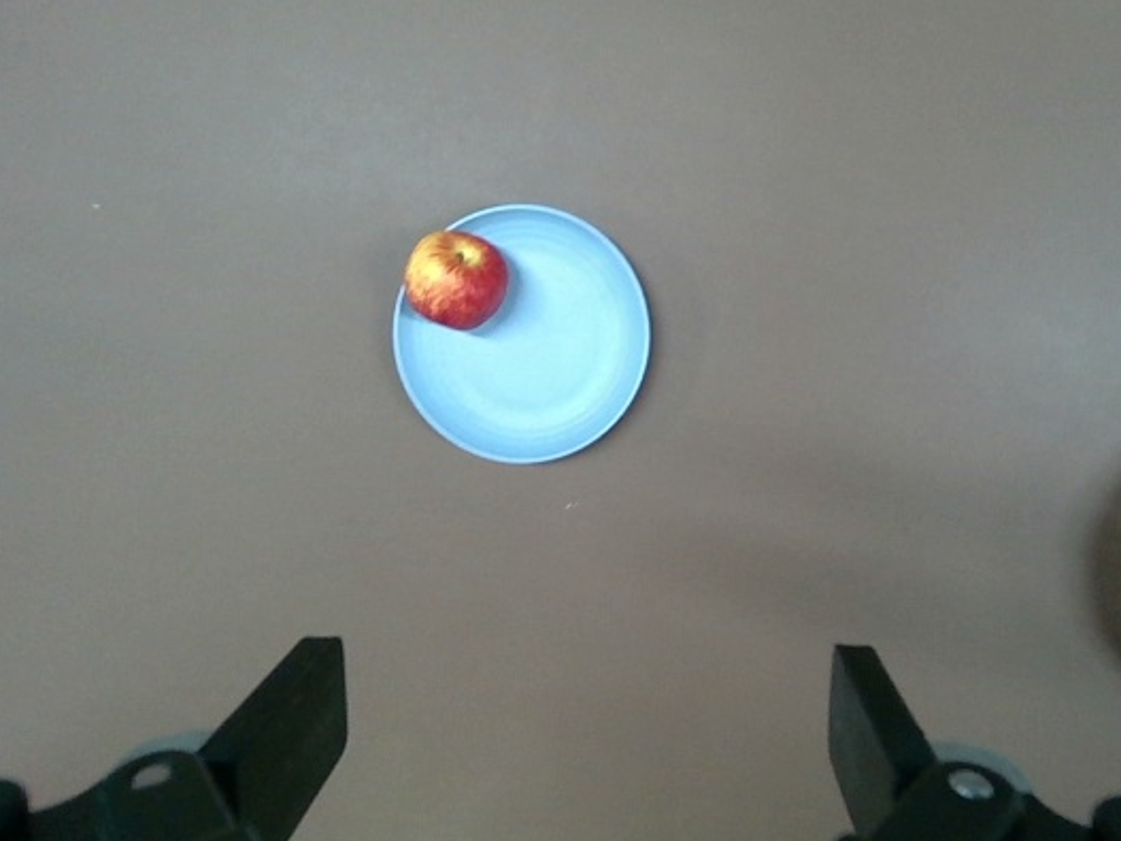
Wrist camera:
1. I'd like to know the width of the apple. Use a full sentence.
The apple is approximately 7.4 centimetres in width.
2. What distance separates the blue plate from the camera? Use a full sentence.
The z-distance from the camera to the blue plate is 66.3 centimetres.
